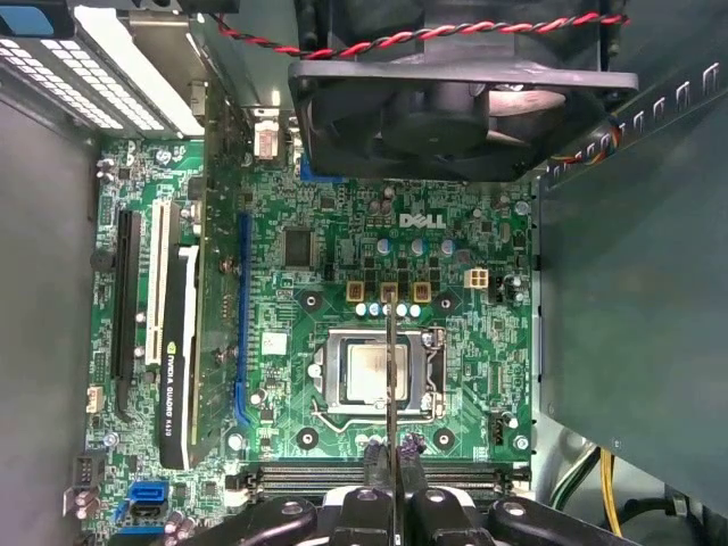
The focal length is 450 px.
Input: Camera-wise, the point at 309,113 or the processor socket at pixel 375,377, which is closer?
Output: point at 309,113
Input: Let me know whether the green board at pixel 455,262 is farther from the camera than 10 cm. Yes or no?
Output: yes
Input: Which is farther from the spot the photo was taken from, the point at 463,116 or the point at 416,263?
Output: point at 416,263
